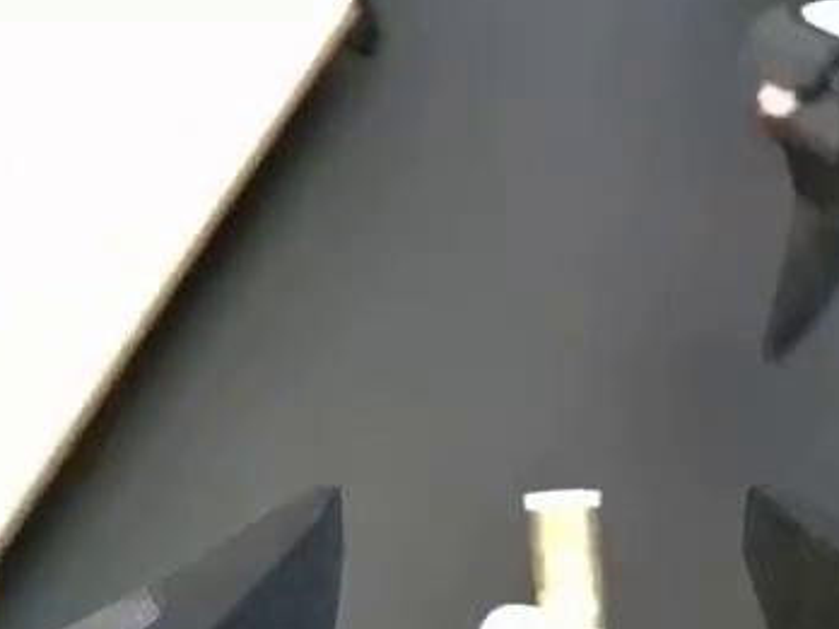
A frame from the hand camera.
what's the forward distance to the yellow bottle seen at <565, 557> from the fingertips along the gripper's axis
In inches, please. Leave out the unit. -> 8.3
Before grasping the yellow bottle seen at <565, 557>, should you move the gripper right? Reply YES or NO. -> YES
